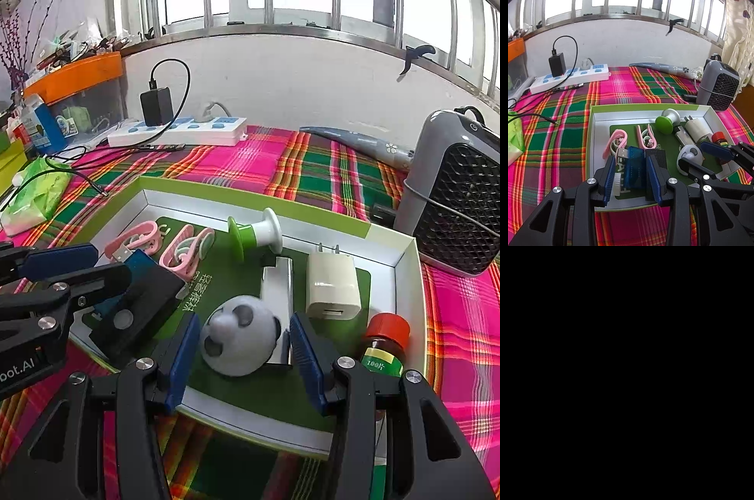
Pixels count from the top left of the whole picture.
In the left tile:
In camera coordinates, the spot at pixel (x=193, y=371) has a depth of 11.7 cm.
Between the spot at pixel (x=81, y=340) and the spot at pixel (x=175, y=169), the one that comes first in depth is the spot at pixel (x=81, y=340).
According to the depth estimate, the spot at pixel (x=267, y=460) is 8.4 cm from the camera.
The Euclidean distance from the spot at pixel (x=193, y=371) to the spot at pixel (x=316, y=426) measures 7.4 cm.
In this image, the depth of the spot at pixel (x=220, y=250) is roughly 17.6 cm.
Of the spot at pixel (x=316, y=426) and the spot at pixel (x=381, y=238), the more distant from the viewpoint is the spot at pixel (x=381, y=238).
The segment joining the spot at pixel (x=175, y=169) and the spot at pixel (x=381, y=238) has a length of 23.4 cm.
